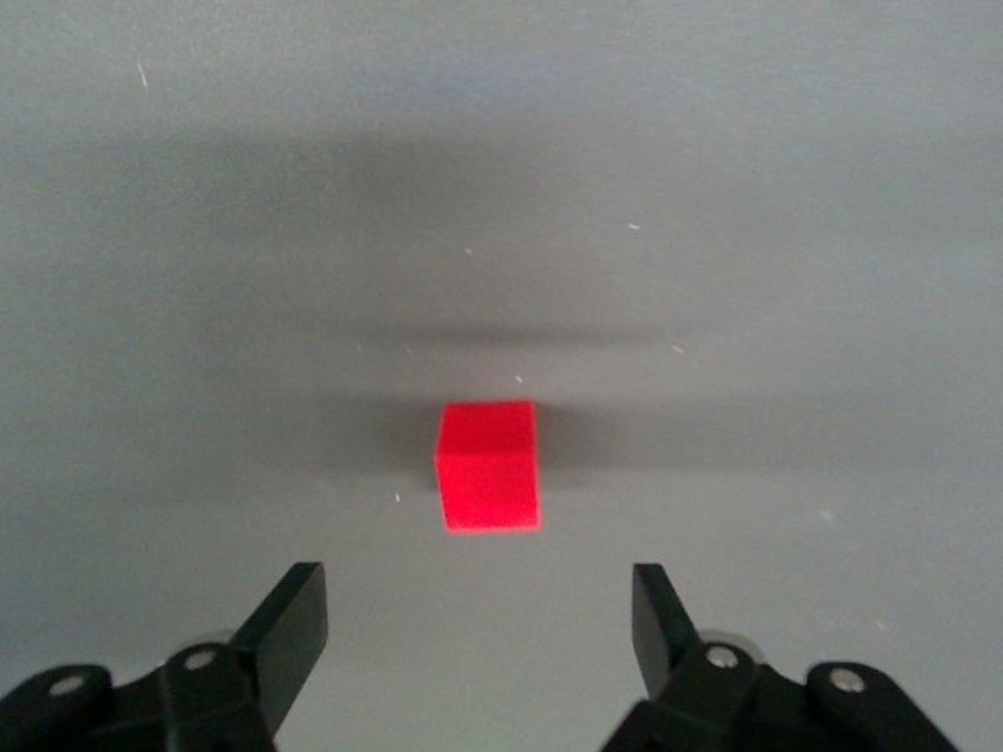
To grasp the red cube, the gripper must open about 3.5 centimetres.
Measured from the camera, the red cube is 20.8 centimetres away.
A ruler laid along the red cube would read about 4.9 centimetres.
